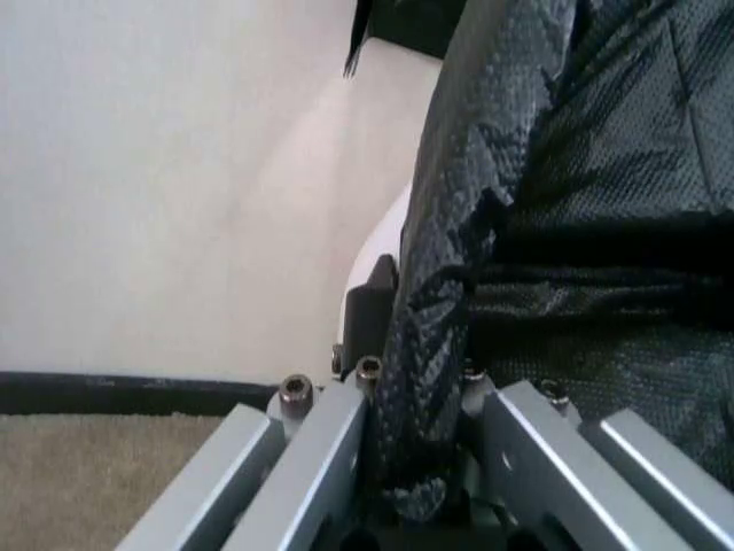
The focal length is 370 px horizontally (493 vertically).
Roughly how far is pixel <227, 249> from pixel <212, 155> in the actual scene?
around 8.5 cm
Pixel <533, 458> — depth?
around 7.3 cm
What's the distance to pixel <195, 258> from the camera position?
around 40.5 cm
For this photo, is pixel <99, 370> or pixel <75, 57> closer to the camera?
pixel <75, 57>
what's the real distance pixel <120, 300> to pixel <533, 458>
around 46.5 cm
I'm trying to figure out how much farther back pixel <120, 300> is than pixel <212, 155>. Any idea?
around 6.8 cm
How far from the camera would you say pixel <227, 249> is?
around 40.6 cm
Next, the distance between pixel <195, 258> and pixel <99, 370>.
around 19.5 cm
